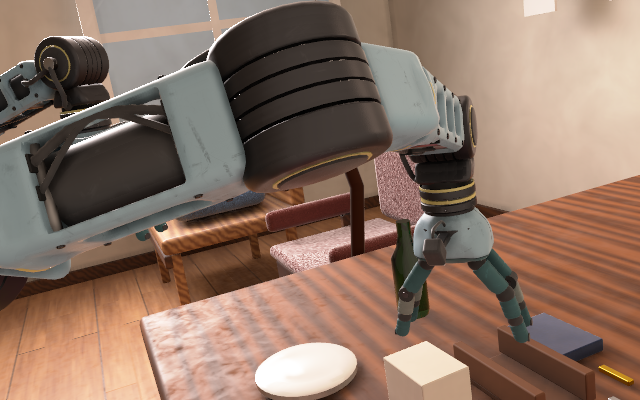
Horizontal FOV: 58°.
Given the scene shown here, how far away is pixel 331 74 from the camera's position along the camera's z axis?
30.5cm

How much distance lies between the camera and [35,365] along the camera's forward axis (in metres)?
2.96

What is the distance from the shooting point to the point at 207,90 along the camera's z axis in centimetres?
32.0

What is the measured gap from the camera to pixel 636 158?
298.6 cm

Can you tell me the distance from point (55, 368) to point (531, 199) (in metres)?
2.95

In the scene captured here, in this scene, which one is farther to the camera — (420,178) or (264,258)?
(264,258)

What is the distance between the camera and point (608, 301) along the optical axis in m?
1.02

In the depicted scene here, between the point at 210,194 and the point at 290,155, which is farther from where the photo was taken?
the point at 210,194

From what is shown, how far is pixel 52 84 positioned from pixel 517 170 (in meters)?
3.52

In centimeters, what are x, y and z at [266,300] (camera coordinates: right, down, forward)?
(-11.6, 21.7, 126.1)

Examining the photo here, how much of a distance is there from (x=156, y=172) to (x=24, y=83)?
488mm

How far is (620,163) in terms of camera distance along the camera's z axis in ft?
10.11

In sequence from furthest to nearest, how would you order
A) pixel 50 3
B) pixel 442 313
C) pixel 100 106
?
1. pixel 50 3
2. pixel 442 313
3. pixel 100 106

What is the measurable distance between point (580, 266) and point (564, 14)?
2462 millimetres

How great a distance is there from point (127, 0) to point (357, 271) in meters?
3.18

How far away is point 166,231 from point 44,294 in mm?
1532

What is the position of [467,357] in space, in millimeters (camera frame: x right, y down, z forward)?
(208, 222, 821)

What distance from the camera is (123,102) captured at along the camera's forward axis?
335 mm

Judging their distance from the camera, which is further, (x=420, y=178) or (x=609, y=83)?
(x=609, y=83)

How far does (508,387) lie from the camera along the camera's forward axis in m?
0.74

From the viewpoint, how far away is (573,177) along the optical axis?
340.5 cm

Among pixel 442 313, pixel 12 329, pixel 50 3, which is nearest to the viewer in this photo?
pixel 442 313

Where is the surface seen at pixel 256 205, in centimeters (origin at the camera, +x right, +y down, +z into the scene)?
(-37.0, 3.2, 339.7)
